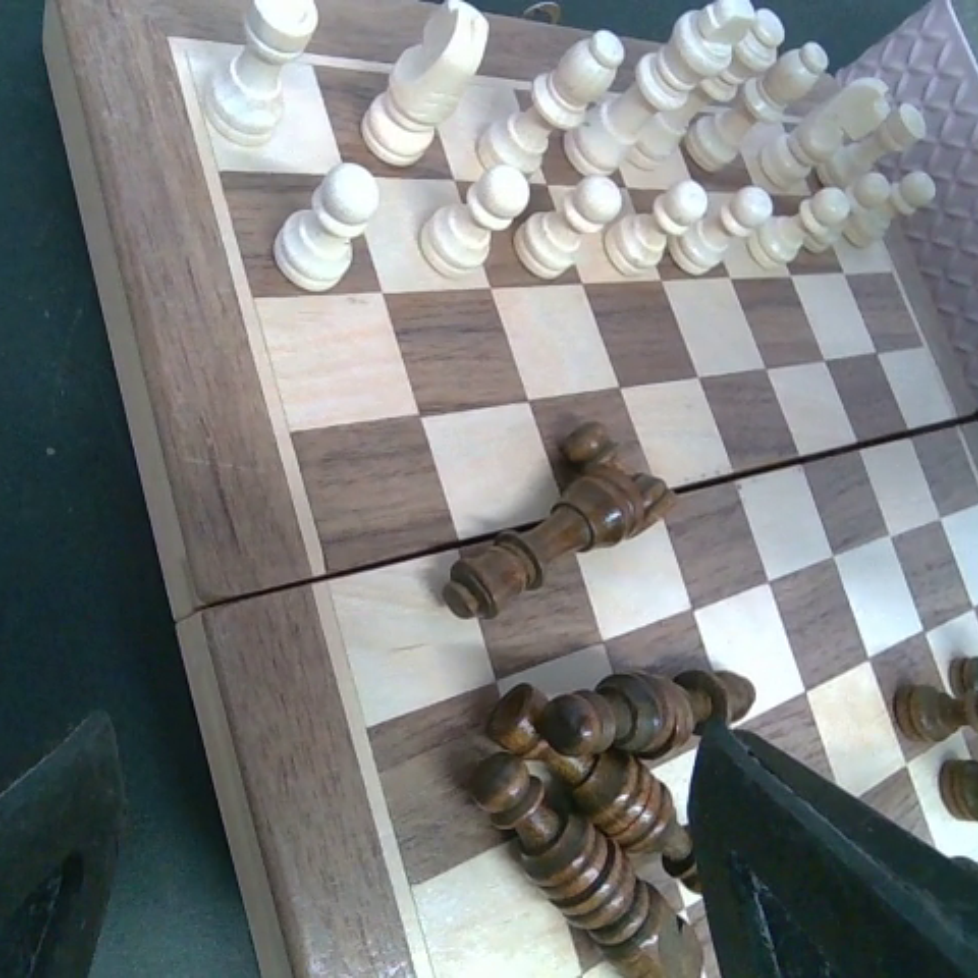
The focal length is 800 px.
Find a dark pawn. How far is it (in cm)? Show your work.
Position in the image: (579, 866)
Edge pixels: (552, 903), (616, 845)
Apparent span = √((616 − 552)² + (903 − 845)²) = 86 px
Actual span ≈ 1.6 cm
Distance from the camera = focal length × actual span / apparent span = 800 × 1.6 / 86 = 14.9 cm
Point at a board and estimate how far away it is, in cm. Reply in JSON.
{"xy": [834, 579], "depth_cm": 22.4}
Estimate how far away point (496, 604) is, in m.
0.156
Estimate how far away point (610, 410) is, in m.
0.200
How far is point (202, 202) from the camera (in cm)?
16.3
